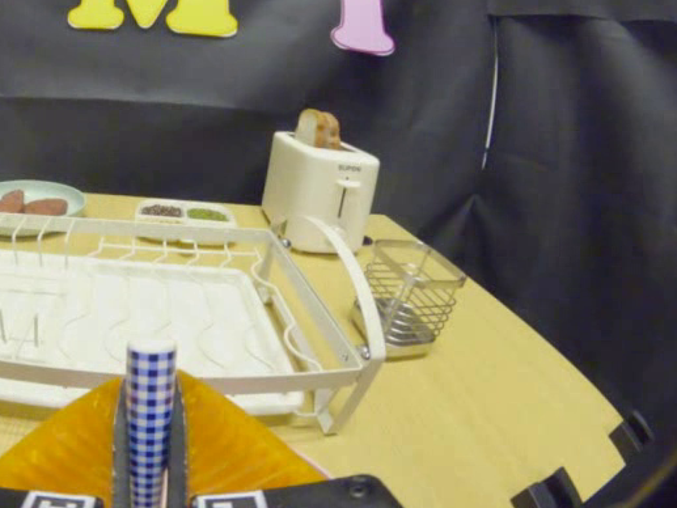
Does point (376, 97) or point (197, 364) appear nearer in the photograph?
point (197, 364)

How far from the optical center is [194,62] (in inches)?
28.26

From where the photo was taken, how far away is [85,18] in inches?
22.89

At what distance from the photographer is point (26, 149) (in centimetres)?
62.2

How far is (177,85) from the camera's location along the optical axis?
2.364 ft

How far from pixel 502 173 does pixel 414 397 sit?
882 mm

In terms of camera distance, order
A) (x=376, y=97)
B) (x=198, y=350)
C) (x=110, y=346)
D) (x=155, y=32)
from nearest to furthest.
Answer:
1. (x=110, y=346)
2. (x=198, y=350)
3. (x=155, y=32)
4. (x=376, y=97)

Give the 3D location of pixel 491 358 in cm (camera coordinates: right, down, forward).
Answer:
(19.2, 13.4, 45.4)

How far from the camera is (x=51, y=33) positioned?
0.558 metres

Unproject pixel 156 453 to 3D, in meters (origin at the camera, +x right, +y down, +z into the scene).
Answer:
(-0.048, 0.072, 0.108)

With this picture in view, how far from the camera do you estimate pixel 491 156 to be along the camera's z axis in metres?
1.093

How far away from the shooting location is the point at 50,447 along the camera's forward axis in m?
0.084

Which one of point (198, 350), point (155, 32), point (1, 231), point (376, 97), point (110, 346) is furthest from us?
point (376, 97)

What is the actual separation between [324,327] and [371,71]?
783mm

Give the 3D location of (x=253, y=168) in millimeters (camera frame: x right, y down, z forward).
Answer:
(-173, -204, 852)

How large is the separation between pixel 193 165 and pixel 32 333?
599mm

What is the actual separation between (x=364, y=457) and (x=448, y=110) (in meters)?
0.967

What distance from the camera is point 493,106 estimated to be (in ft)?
3.507

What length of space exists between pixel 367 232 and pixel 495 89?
677mm

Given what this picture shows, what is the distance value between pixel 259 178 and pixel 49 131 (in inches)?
17.70

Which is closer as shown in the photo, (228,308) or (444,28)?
(228,308)

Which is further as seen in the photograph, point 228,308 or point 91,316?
point 228,308

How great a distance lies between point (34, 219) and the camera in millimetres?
348
